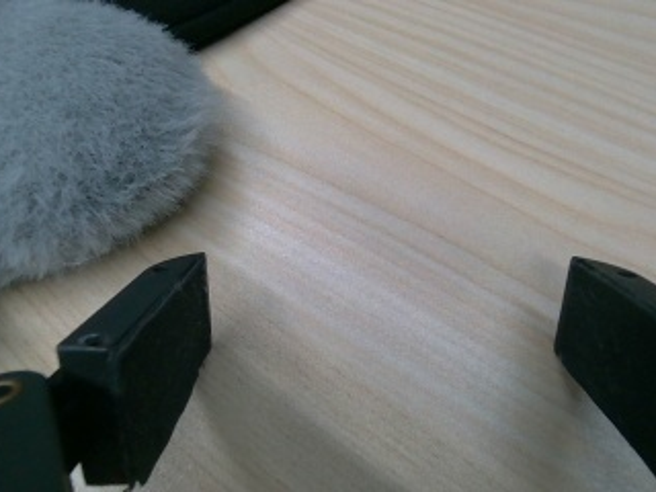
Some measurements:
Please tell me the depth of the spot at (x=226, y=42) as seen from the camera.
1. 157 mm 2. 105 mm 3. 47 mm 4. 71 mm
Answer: 1
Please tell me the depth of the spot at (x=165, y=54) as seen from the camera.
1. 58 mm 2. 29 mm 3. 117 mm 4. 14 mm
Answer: 3
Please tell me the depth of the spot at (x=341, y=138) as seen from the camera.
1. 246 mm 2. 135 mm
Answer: 2
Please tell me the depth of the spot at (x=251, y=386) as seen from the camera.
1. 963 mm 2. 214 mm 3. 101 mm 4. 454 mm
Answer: 3
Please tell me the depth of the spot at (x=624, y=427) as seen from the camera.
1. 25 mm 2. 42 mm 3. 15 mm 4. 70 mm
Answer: 4
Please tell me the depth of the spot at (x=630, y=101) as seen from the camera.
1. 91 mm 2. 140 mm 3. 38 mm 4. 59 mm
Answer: 2
